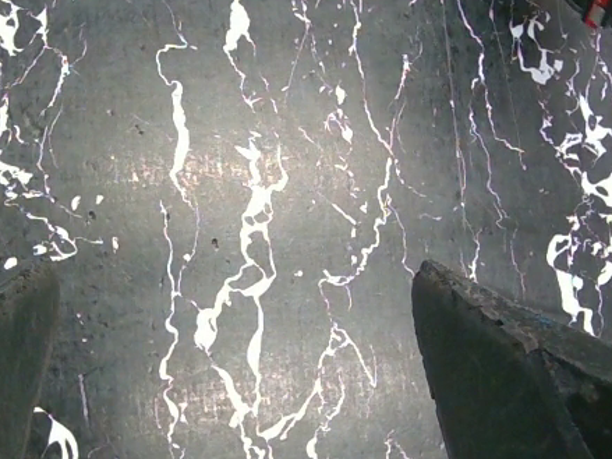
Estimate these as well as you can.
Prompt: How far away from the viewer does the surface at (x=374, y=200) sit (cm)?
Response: about 34.1 centimetres

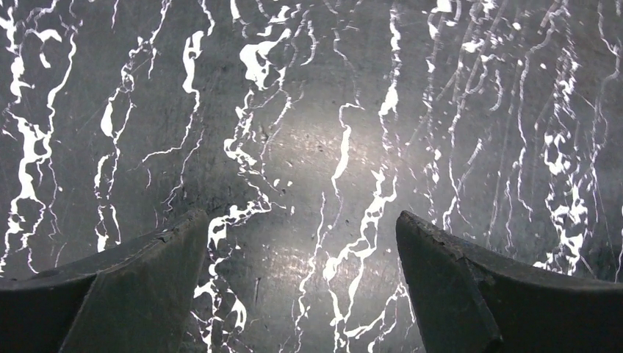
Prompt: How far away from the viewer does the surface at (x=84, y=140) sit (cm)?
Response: about 25.3 centimetres

